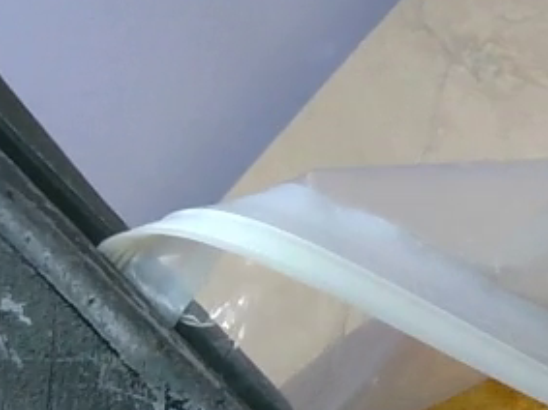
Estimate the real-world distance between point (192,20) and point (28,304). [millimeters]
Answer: Best guess: 439 mm.
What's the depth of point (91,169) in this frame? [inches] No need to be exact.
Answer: That's 22 in.
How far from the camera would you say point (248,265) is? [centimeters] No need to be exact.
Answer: That's 10 cm.
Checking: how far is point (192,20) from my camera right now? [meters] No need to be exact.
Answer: Maybe 0.52 m.
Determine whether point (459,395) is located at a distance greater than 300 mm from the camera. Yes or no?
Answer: no
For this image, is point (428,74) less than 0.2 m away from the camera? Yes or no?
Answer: no
